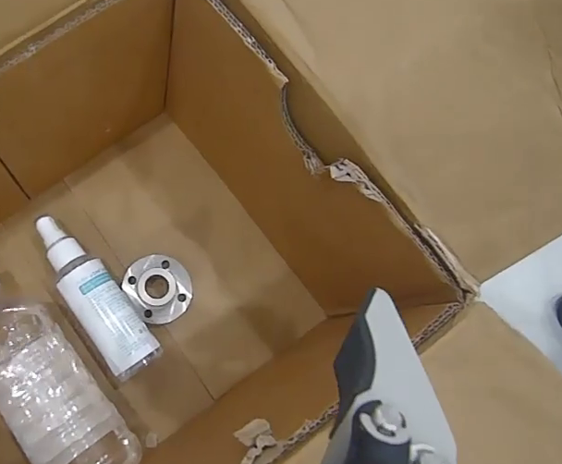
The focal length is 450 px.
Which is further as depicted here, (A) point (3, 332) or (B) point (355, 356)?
(A) point (3, 332)

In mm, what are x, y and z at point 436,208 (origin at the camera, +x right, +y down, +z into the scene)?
(74, -11, 248)

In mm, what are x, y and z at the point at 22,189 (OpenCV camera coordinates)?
(-197, -37, 312)

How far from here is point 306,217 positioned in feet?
1.043

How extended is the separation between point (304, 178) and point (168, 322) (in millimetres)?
148

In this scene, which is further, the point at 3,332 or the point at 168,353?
the point at 168,353

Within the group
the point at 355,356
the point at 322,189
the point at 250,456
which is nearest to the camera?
the point at 355,356

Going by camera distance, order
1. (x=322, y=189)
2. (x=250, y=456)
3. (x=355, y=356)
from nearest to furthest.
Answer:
(x=355, y=356) → (x=250, y=456) → (x=322, y=189)

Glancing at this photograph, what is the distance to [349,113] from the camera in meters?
0.249

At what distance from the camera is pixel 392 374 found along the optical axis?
0.103m

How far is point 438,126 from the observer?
0.249 m

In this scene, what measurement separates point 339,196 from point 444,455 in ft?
0.636

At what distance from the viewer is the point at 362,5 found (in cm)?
24.8

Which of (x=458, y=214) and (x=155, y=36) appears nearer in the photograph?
(x=458, y=214)

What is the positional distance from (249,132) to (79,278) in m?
0.157

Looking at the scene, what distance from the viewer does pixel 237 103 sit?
299mm

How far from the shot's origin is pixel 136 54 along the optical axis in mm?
290

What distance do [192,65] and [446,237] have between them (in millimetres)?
192

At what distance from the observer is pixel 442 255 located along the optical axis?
0.247 metres

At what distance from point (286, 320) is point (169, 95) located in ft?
0.678

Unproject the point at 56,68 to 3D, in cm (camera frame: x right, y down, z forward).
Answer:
(-12.6, -9.7, 23.8)

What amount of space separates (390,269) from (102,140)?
0.236 meters

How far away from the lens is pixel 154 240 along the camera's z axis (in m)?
0.358
